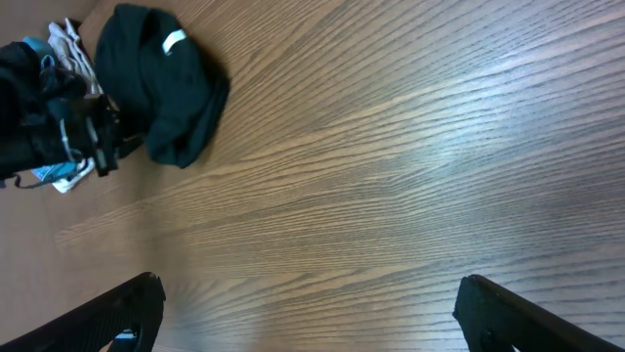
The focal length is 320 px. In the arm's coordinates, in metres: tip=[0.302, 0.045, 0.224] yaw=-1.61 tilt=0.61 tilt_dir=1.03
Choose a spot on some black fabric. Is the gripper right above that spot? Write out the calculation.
Black fabric: at (168, 89)
Where the gripper would land: (443, 181)
Offset right in the picture ≈ -0.362 m
Offset up in the picture ≈ 0.100 m
Picture right, in the arm's axes = (cos(yaw), sin(yaw)) = (cos(-1.61), sin(-1.61)) = (-0.039, -0.999)
Picture up, in the arm's axes = (-sin(yaw), cos(yaw)) = (0.999, -0.039)
Move = offset right × picture right + offset up × picture up = -0.362 × (-0.039, -0.999) + 0.100 × (0.999, -0.039) = (0.114, 0.358) m
Target = tip + move = (0.302, 0.045) + (0.114, 0.358) = (0.416, 0.403) m
Length of the move = √(0.114² + 0.358²) = 0.376 m
Lined up (within 0.02 m)? 0.376 ≥ 0.02, so no
